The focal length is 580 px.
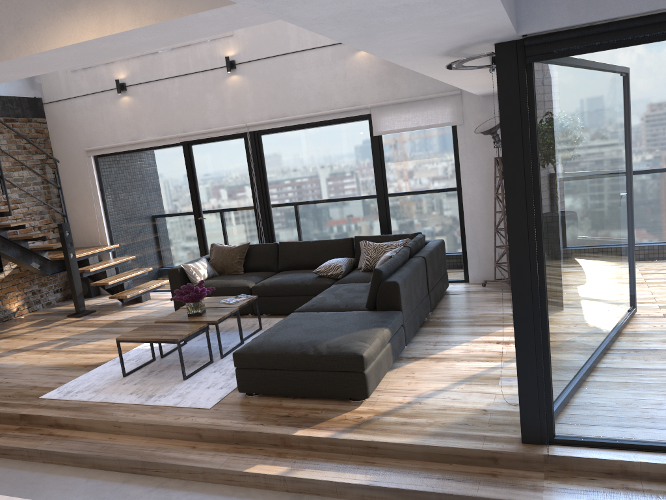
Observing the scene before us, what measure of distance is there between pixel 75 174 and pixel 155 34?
669 cm

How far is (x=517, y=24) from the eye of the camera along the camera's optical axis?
8.40 ft

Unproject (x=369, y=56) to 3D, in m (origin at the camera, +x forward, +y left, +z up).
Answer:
(6.52, -0.41, 2.29)

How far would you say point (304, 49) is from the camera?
6.78 metres

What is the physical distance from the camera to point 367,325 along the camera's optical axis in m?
4.26

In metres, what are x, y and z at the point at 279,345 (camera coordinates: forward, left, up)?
(4.05, 0.38, -0.61)

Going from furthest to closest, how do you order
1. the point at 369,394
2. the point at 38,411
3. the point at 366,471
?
the point at 38,411, the point at 369,394, the point at 366,471

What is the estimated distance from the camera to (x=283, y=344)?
405 cm

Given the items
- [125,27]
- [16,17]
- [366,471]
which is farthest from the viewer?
[366,471]

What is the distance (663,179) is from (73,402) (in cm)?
423

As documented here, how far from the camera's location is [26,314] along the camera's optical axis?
7945 mm

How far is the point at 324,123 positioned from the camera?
22.7ft

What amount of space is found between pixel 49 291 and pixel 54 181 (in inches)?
72.4

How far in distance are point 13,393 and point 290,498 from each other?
2.95m

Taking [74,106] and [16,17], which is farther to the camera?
[74,106]

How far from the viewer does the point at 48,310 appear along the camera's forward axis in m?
8.04

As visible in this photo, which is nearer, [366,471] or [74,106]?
[366,471]

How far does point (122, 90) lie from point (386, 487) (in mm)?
6648

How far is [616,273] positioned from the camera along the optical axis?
2.78 metres

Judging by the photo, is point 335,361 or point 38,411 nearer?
point 335,361

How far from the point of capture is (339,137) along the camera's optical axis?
693 centimetres

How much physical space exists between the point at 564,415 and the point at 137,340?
3.30m

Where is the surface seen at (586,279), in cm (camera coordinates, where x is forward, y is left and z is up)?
(283, -125, -10)
